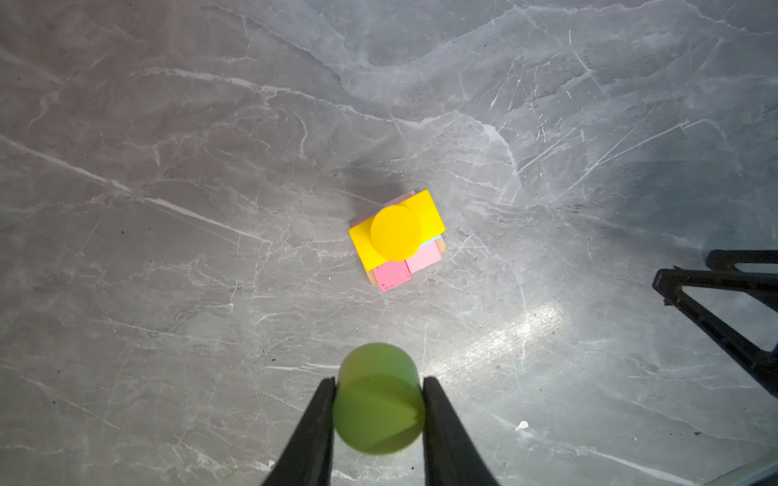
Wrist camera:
(1) How wide does the hand have to open to take the lime-green cylinder?
Solution: Roughly 0.026 m.
